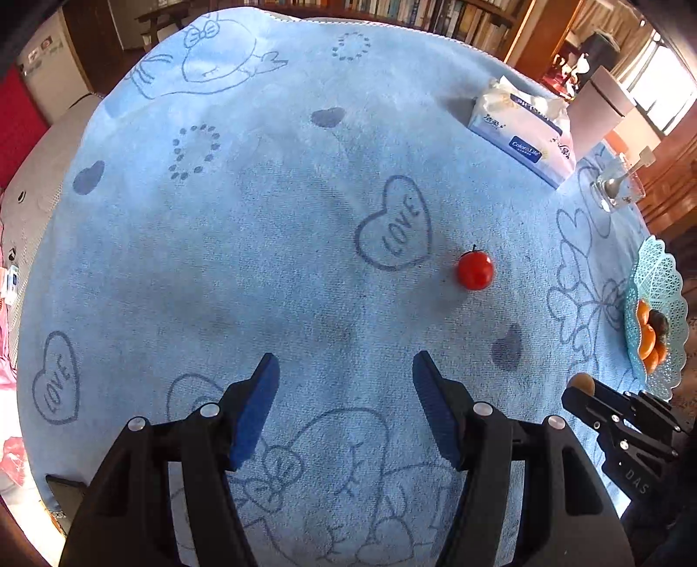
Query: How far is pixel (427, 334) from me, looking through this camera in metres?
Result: 0.167
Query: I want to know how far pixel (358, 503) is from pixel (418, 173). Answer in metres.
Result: 0.244
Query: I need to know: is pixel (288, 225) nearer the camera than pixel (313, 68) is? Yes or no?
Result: Yes.
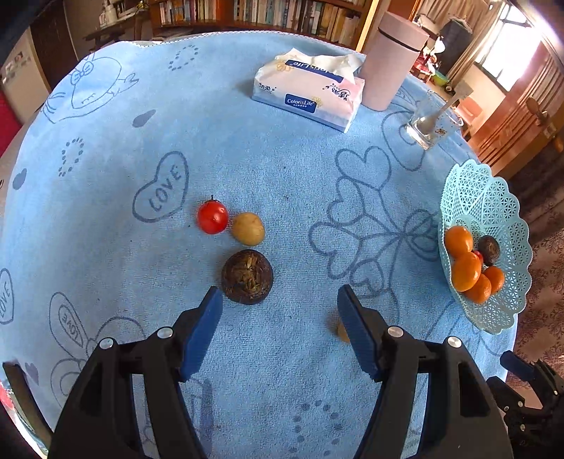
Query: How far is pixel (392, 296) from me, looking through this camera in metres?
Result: 0.177
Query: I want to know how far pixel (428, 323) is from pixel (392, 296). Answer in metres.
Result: 0.059
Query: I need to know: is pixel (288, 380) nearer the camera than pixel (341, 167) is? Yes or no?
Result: Yes.
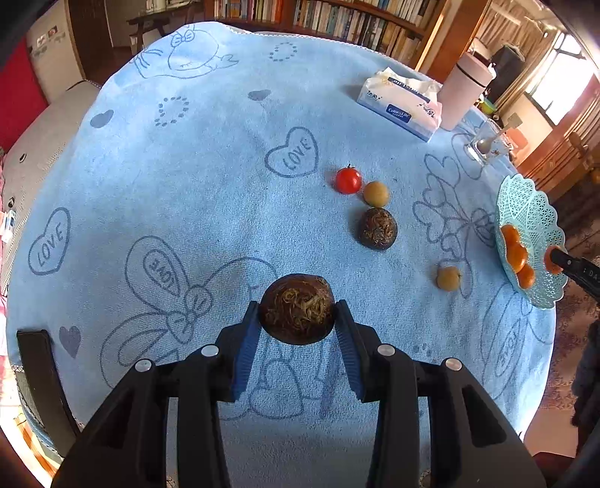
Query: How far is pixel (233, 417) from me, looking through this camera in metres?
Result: 0.140
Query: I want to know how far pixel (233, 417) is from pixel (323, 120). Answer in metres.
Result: 0.331
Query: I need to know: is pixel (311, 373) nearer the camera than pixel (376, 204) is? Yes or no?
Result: Yes.
